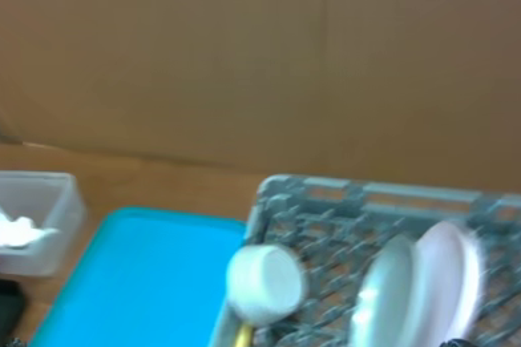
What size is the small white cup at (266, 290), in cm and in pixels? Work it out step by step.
True size: about 10.7 cm
Endpoints: (266, 245), (266, 325)
Size in the image = 325 - 245 = 80 px
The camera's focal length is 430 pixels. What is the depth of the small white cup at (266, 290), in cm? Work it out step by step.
Depth = focal length * true size / size in the image = 430 * 10.7 / 80 = 57.5 cm
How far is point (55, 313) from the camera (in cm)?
73.0
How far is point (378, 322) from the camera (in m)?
0.557
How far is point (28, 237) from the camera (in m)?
0.840
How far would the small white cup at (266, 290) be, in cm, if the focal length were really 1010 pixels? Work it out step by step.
Depth = focal length * true size / size in the image = 1010 * 10.7 / 80 = 135.1 cm
